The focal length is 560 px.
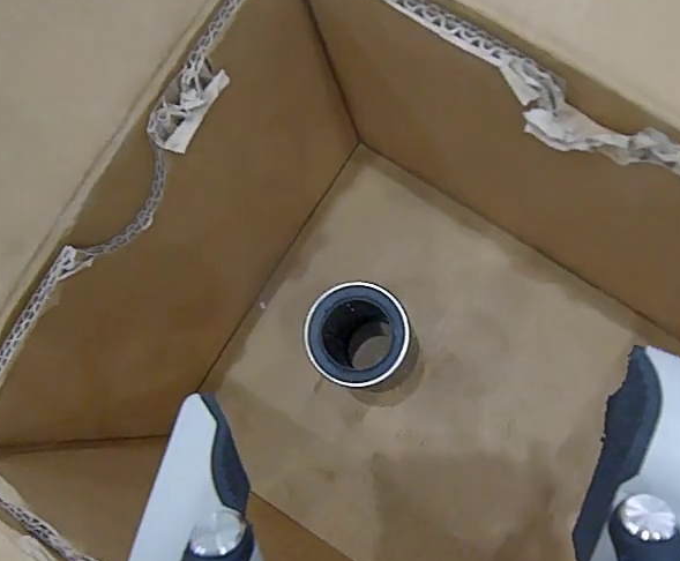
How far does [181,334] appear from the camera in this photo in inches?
11.85

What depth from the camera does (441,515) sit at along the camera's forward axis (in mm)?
299

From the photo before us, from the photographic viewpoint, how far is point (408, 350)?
0.26 meters

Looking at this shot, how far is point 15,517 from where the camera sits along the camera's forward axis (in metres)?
0.20

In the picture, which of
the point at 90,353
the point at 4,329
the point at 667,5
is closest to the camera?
the point at 667,5

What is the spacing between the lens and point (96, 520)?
0.705 ft

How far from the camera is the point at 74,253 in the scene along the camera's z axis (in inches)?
8.42

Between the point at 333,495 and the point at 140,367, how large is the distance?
0.13m

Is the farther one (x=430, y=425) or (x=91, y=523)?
(x=430, y=425)

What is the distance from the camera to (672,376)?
89 millimetres

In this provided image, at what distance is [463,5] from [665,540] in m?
0.18

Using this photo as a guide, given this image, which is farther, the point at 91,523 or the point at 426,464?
the point at 426,464

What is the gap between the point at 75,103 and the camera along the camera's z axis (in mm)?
207

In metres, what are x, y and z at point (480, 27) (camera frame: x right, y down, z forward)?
(0.047, -0.086, 0.198)

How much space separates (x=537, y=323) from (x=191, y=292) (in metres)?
0.19

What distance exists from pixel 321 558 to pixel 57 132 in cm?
22.8

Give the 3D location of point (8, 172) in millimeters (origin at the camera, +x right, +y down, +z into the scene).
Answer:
(-106, -33, 203)

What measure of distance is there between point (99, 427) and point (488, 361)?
0.675 feet

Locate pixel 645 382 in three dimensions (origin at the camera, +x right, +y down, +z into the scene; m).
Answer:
(0.054, 0.017, 0.090)

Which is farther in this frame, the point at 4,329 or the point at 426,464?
the point at 426,464

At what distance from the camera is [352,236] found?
0.35 meters

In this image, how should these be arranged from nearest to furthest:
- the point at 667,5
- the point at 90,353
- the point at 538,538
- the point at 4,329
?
the point at 667,5, the point at 4,329, the point at 90,353, the point at 538,538

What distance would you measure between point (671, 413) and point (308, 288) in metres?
0.28
